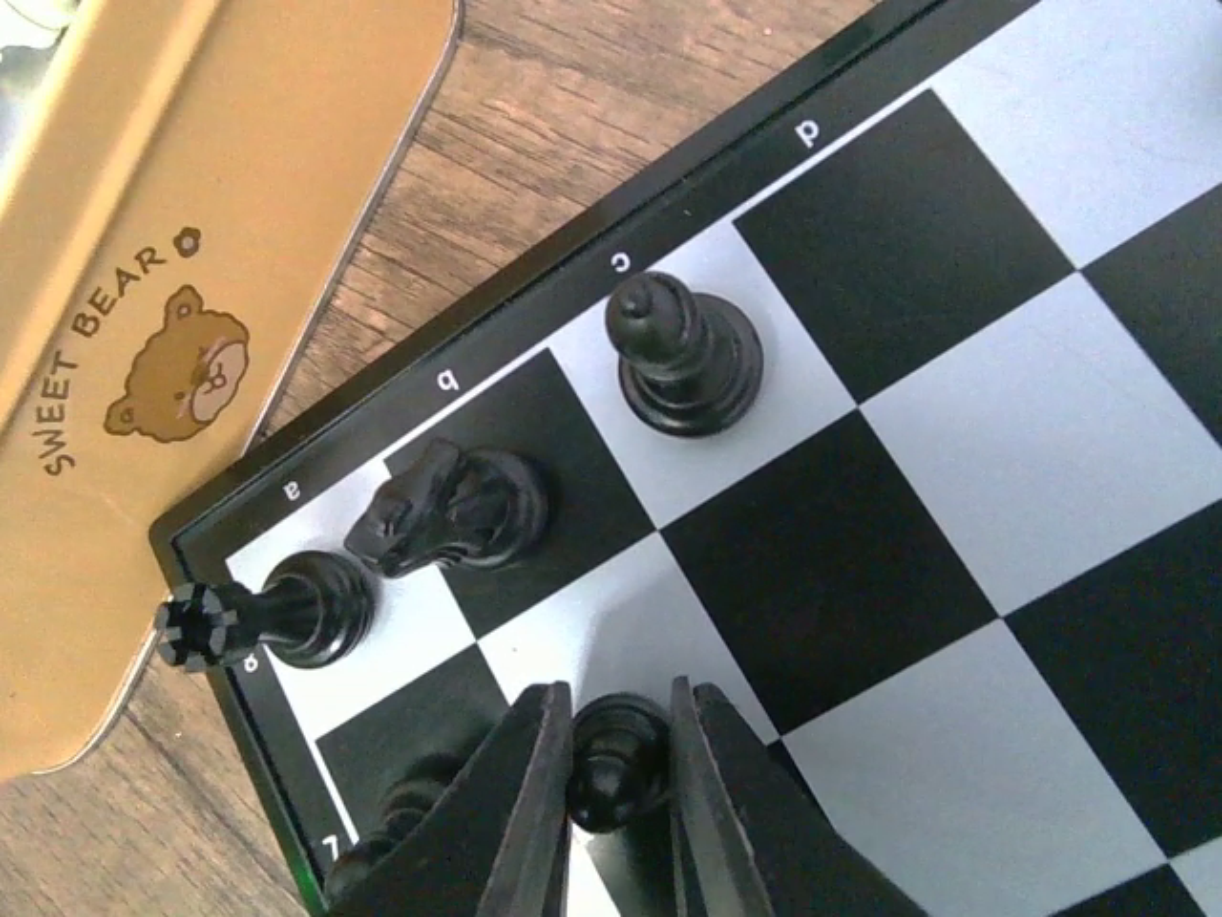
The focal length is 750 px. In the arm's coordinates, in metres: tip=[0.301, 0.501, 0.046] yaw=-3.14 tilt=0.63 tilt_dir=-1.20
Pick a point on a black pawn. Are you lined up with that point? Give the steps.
Black pawn: pixel (613, 768)
Spot straight below the gripper: (619, 727)
Gap right in the image ≈ 0.001 m
Gap up in the image ≈ -0.003 m
Image right, in the arm's axes = (cos(yaw), sin(yaw)) = (cos(-3.14), sin(-3.14)) = (-1.000, -0.002)
Image up, in the arm's axes = (-sin(yaw), cos(yaw)) = (0.002, -1.000)
Move = gap right × image right + gap up × image up = 0.001 × (-1.000, -0.002) + (-0.003) × (0.002, -1.000) = (-0.001, 0.003) m
New position = tip + move = (0.301, 0.501) + (-0.001, 0.003) = (0.300, 0.504) m
Length of the move = √((-0.001)² + 0.003²) = 0.003 m
Lined up (within 0.02 m)? 0.003 < 0.02, so yes
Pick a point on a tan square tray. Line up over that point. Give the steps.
Tan square tray: pixel (210, 289)
Spot straight below the gripper: (619, 727)
Gap right in the image ≈ -0.066 m
Gap up in the image ≈ 0.063 m
Image right, in the arm's axes = (cos(yaw), sin(yaw)) = (cos(-3.14), sin(-3.14)) = (-1.000, -0.002)
Image up, in the arm's axes = (-sin(yaw), cos(yaw)) = (0.002, -1.000)
Move = gap right × image right + gap up × image up = -0.066 × (-1.000, -0.002) + 0.063 × (0.002, -1.000) = (0.066, -0.063) m
New position = tip + move = (0.301, 0.501) + (0.066, -0.063) = (0.367, 0.438) m
Length of the move = √(0.066² + (-0.063)²) = 0.091 m
Lined up already (within 0.02 m)? 0.091 ≥ 0.02, so no
